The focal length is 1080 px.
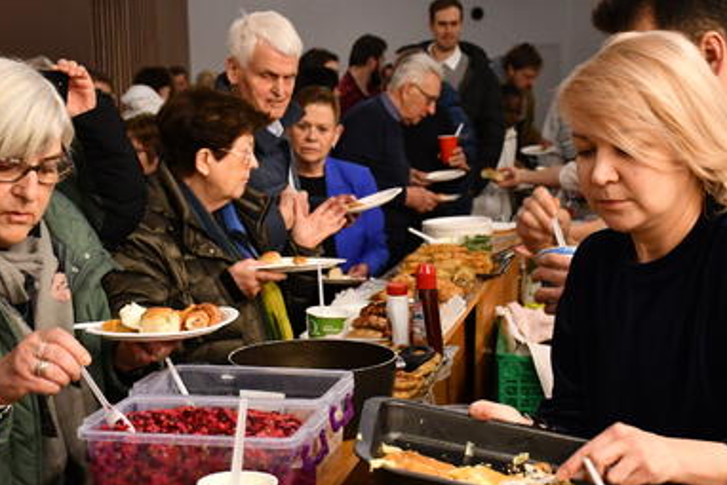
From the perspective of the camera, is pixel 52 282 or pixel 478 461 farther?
pixel 52 282

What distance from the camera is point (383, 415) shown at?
2097mm

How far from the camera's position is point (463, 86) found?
805cm

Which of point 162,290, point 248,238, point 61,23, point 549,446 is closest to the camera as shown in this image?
point 549,446

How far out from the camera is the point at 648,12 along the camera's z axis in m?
2.55

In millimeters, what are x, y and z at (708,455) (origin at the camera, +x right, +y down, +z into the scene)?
(535, 330, 1660)

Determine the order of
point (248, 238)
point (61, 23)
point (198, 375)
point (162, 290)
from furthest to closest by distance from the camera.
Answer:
point (61, 23) > point (248, 238) > point (162, 290) > point (198, 375)

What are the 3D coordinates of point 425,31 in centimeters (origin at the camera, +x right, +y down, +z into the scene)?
(91, -311, 1598)

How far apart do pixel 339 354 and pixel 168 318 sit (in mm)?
428

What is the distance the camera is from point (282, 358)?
261cm

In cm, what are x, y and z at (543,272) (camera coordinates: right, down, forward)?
(50, 8, 299)

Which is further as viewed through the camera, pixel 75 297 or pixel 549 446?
pixel 75 297

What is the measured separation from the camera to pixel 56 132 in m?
2.40

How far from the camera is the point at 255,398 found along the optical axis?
218cm

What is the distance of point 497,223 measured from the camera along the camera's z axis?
6.43 meters

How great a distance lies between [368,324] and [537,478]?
1.62m

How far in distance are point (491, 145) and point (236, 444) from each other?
22.0 ft

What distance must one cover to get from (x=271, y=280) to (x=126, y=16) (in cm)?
1038

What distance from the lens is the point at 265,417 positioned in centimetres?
208

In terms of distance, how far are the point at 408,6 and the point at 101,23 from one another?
17.1 ft

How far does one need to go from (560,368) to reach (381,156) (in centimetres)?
399

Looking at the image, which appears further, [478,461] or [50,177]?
[50,177]

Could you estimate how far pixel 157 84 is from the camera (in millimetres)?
8775
